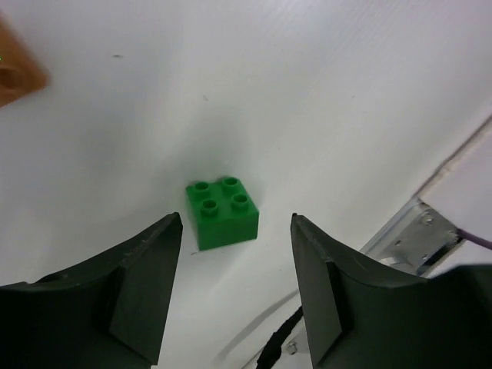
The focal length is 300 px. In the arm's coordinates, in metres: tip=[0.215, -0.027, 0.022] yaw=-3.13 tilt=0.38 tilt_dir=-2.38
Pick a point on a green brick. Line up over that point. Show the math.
Green brick: at (222, 211)
Going straight down, the gripper lands at: (235, 222)
Offset right in the picture ≈ -0.005 m
Offset up in the picture ≈ 0.004 m
Picture right, in the arm's axes = (cos(yaw), sin(yaw)) = (cos(-3.13), sin(-3.13)) = (-1.000, -0.012)
Picture up, in the arm's axes = (-sin(yaw), cos(yaw)) = (0.012, -1.000)
Move = offset right * picture right + offset up * picture up = -0.005 * (-1.000, -0.012) + 0.004 * (0.012, -1.000) = (0.005, -0.004) m
Target = tip + move = (0.215, -0.027) + (0.005, -0.004) = (0.220, -0.031) m
Length of the move = sqrt(0.005^2 + (-0.004)^2) = 0.006 m
Lined up already (within 0.02 m)? 0.006 < 0.02, so yes
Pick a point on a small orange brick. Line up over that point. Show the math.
Small orange brick: at (15, 73)
Going straight down, the gripper lands at: (235, 222)
Offset right in the picture ≈ -0.071 m
Offset up in the picture ≈ 0.074 m
Picture right, in the arm's axes = (cos(yaw), sin(yaw)) = (cos(-3.13), sin(-3.13)) = (-1.000, -0.012)
Picture up, in the arm's axes = (-sin(yaw), cos(yaw)) = (0.012, -1.000)
Move = offset right * picture right + offset up * picture up = -0.071 * (-1.000, -0.012) + 0.074 * (0.012, -1.000) = (0.072, -0.073) m
Target = tip + move = (0.215, -0.027) + (0.072, -0.073) = (0.287, -0.100) m
Length of the move = sqrt(0.072^2 + (-0.073)^2) = 0.103 m
Lined up already (within 0.02 m)? 0.103 >= 0.02, so no
